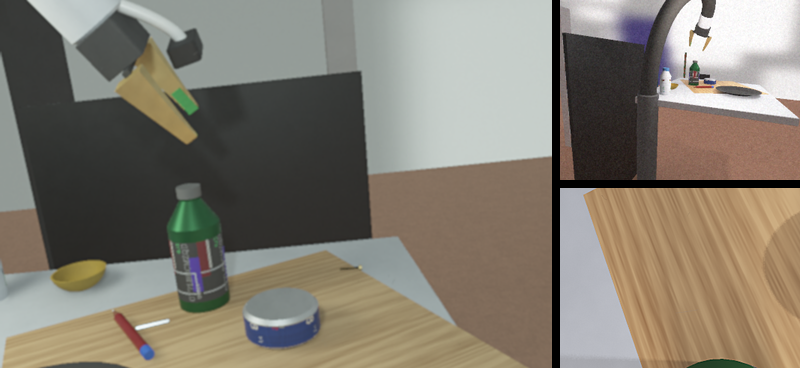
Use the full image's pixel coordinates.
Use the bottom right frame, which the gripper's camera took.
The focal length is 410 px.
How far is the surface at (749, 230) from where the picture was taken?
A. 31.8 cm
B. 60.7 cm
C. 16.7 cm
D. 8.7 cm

A. 31.8 cm

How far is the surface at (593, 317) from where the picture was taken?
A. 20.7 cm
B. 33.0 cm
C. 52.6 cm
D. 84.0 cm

B. 33.0 cm

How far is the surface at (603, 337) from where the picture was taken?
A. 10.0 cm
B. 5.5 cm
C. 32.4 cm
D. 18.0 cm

C. 32.4 cm

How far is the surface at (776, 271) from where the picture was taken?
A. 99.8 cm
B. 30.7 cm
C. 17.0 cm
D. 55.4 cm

B. 30.7 cm

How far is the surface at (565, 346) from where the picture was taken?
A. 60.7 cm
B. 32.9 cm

B. 32.9 cm

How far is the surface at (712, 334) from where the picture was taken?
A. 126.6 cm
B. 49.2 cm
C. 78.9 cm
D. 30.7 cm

D. 30.7 cm

